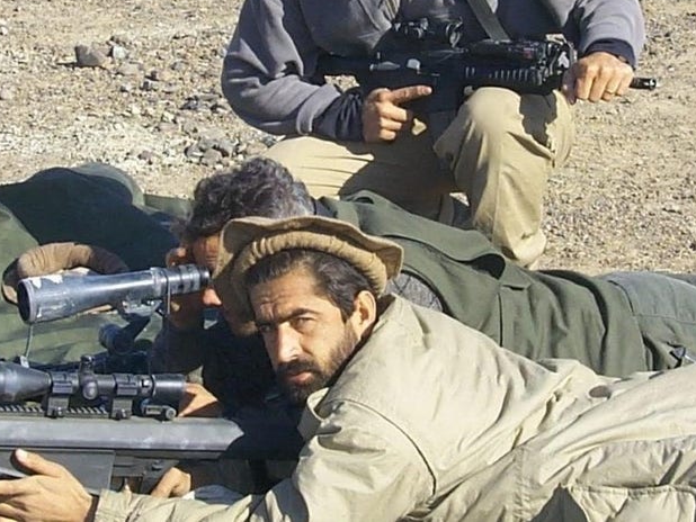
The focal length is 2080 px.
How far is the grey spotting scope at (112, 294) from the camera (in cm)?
400.8
